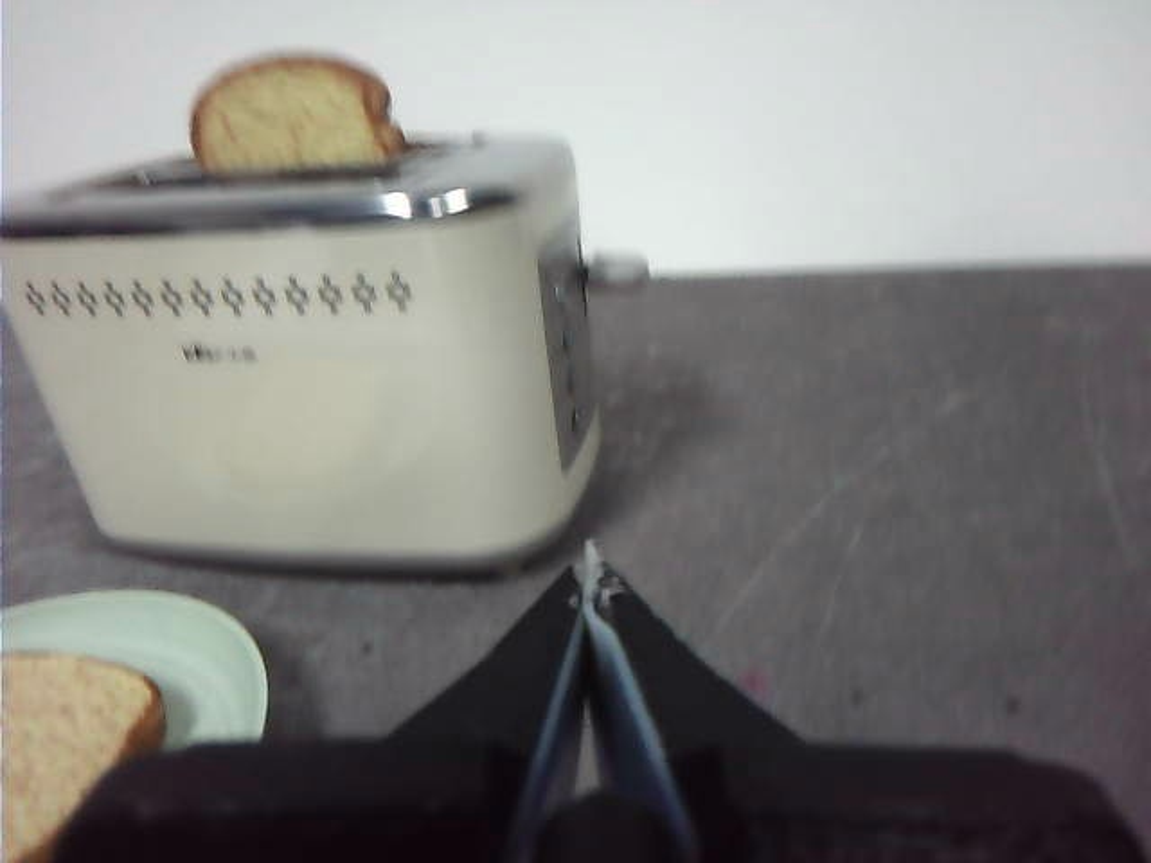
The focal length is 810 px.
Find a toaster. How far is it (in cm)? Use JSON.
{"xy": [304, 378], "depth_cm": 32.4}
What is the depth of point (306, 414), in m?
0.33
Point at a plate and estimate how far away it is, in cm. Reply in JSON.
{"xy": [187, 657], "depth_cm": 32.8}
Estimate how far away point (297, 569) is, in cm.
38.6
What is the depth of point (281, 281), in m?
0.30
